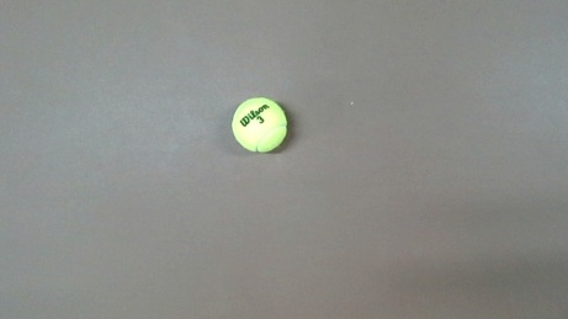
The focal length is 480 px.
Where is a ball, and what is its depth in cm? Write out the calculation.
Location: (259, 118)
Endpoints: (259, 97), (259, 152)
Span in pixels = 152 - 97 = 55 px
Actual span ≈ 6.6 cm
Depth = focal length · actual span / span in pixels = 480 · 6.6 / 55 = 57.6 cm
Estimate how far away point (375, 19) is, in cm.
61.9
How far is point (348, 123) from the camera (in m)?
0.639
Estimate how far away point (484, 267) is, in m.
0.661
